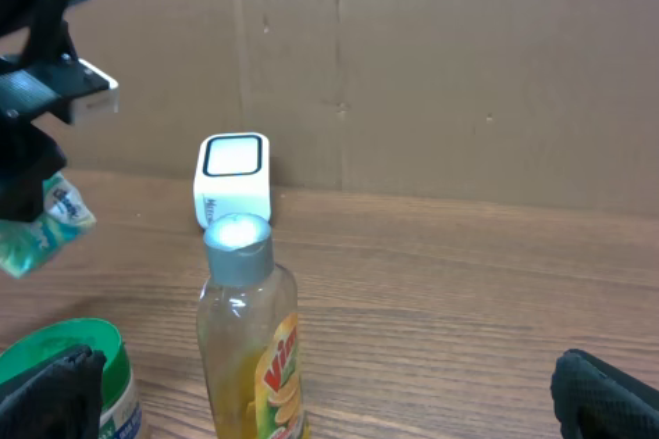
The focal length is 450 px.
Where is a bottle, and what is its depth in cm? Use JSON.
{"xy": [248, 317], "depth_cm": 21.1}
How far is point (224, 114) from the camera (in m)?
0.67
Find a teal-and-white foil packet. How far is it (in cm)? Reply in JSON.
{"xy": [18, 243], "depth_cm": 33.6}
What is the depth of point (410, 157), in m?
0.62
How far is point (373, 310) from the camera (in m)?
0.41
